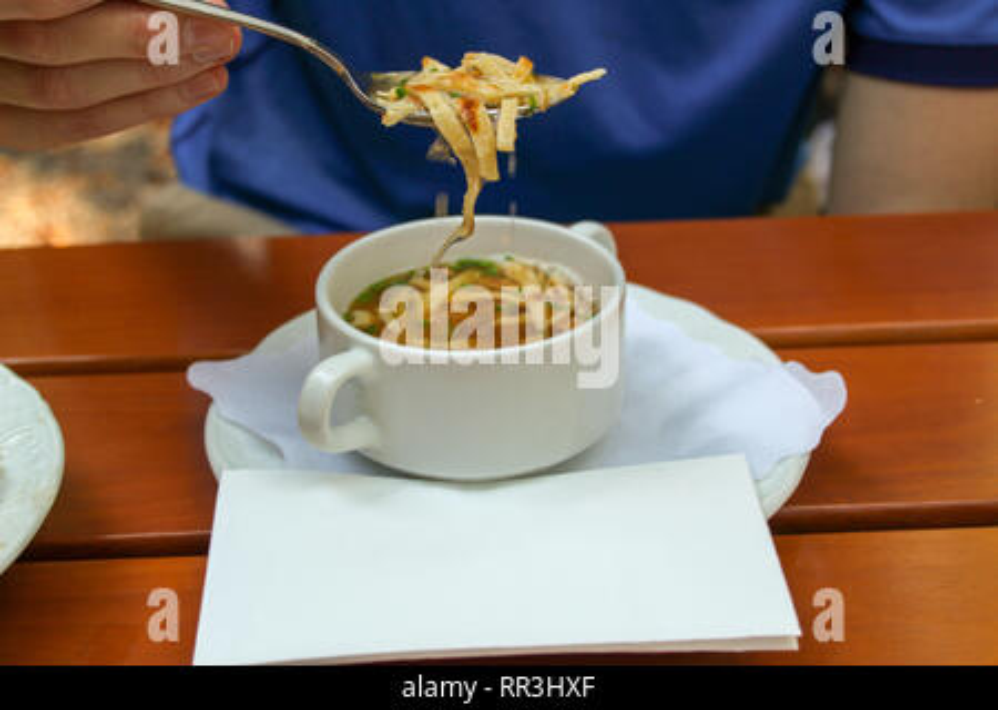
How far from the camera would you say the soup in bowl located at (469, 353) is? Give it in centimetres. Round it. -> roughly 48 cm
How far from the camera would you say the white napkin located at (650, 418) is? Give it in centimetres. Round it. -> roughly 53 cm
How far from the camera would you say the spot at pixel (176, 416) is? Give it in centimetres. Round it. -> roughly 56 cm
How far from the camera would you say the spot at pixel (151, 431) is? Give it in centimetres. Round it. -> roughly 55 cm
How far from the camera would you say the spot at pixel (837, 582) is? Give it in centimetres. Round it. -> roughly 48 cm
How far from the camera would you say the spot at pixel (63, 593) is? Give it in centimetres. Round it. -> roughly 48 cm
